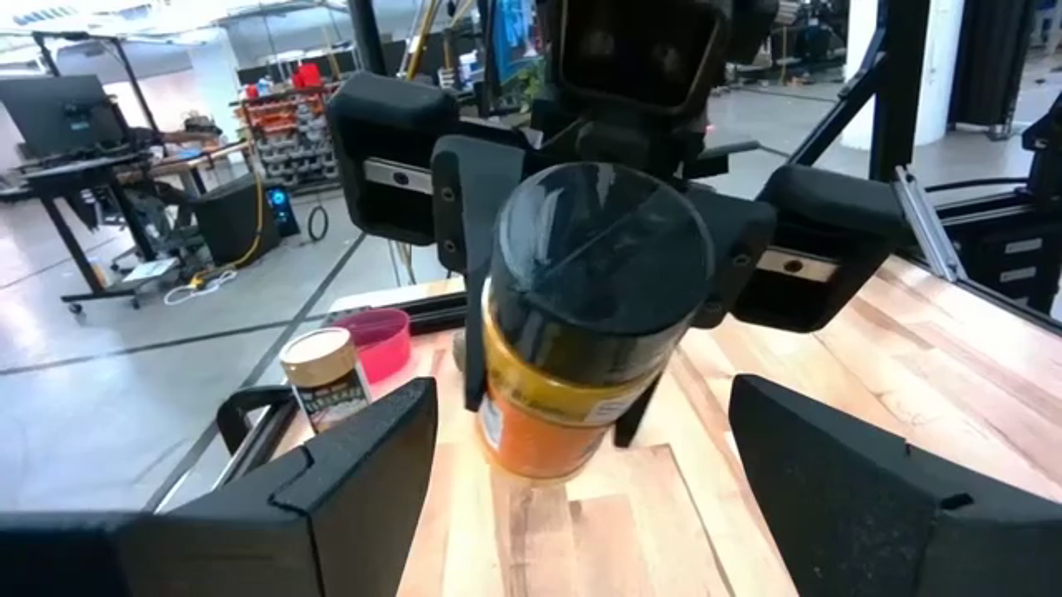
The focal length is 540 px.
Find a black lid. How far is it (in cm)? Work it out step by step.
Pixel: (603, 241)
Edges: (589, 384), (612, 164)
Size in pixels = √((612 − 589)² + (384 − 164)²) = 221 px
Actual size ≈ 4.6 cm
Depth = focal length × actual size ÷ size in pixels = 540 × 4.6 ÷ 221 = 11.2 cm
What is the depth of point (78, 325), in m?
3.427
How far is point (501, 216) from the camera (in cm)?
10.7
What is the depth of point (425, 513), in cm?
40.8
